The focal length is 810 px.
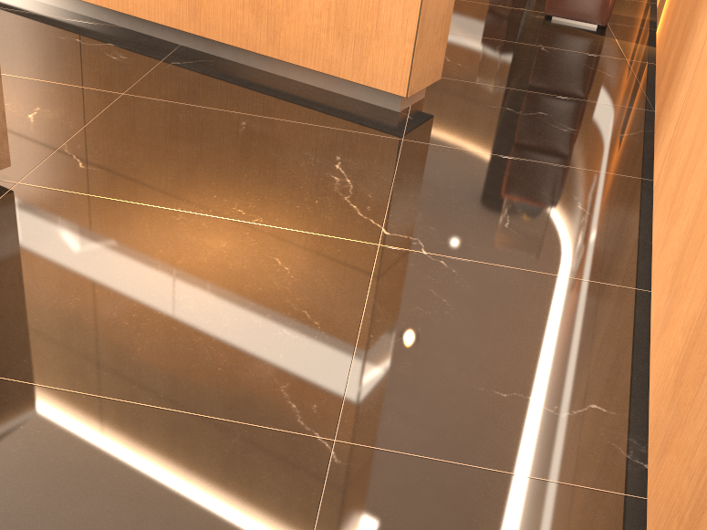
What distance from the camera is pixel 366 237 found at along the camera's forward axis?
290 cm

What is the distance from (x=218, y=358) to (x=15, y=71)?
238 centimetres

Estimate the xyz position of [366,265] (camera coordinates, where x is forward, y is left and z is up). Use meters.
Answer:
(2.73, -0.04, 0.00)

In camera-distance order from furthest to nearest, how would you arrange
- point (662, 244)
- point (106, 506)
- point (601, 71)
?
point (601, 71) > point (662, 244) > point (106, 506)

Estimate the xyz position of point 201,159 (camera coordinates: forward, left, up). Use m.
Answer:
(3.29, 0.62, 0.43)

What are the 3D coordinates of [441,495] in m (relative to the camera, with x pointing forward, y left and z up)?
(1.90, -0.20, -0.54)

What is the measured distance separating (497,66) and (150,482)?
3.73m

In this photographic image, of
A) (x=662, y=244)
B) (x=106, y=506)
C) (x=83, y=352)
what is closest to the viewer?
(x=106, y=506)

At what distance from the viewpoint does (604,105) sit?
14.7 ft

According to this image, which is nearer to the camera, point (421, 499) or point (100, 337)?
point (421, 499)

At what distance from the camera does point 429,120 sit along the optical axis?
13.0ft

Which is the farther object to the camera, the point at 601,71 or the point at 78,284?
the point at 601,71

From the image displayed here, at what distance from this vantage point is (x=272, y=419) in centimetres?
205

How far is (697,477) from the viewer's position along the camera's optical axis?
1.45 metres

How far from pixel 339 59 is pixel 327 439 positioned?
245cm

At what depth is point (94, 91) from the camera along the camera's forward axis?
3.77m

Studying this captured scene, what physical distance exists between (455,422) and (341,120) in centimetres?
205

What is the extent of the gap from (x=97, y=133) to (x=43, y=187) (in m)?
0.53

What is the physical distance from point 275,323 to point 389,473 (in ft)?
2.12

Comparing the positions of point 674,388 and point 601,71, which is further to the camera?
point 601,71

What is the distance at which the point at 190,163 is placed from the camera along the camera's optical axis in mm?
3241

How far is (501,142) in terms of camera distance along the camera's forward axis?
382 centimetres

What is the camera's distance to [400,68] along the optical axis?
385 cm
